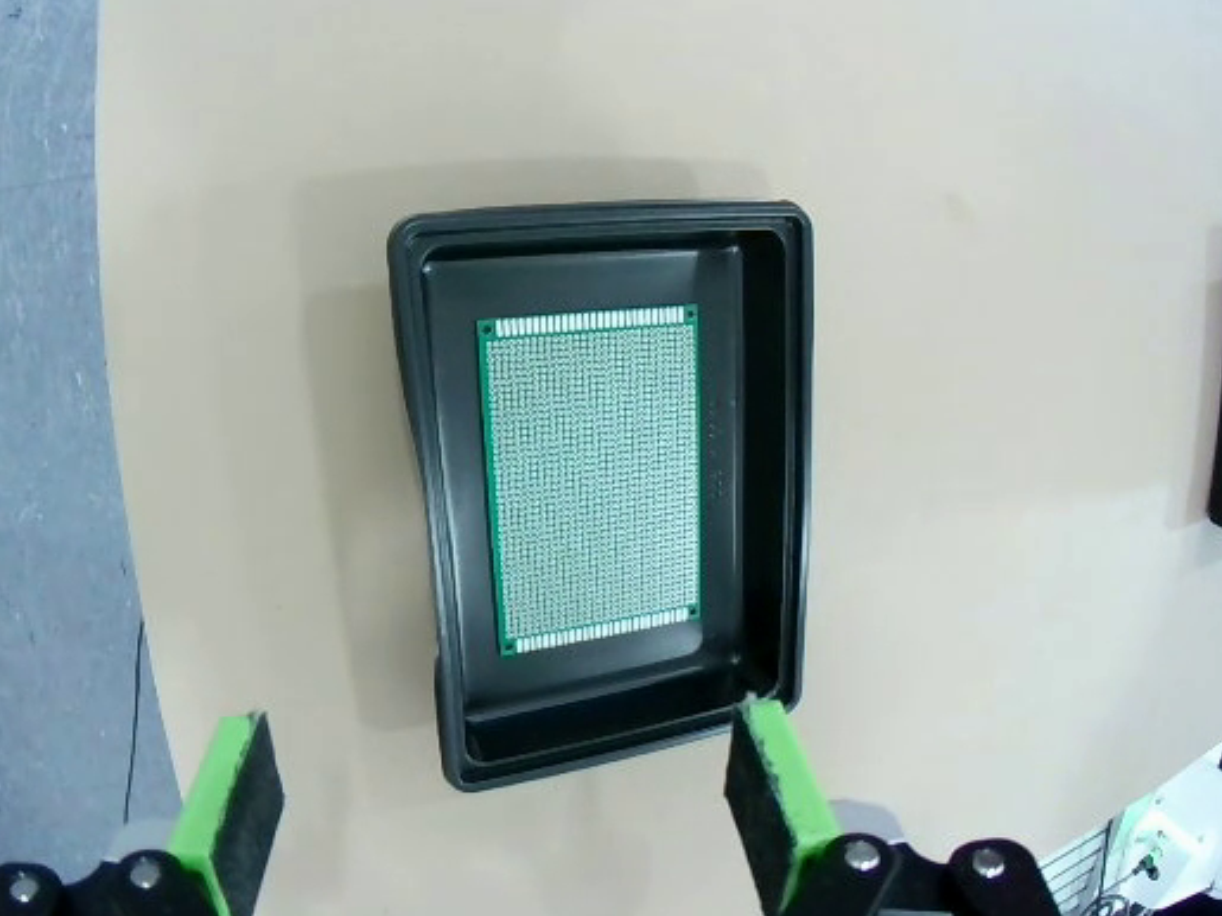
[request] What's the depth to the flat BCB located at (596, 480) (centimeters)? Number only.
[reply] 29.6
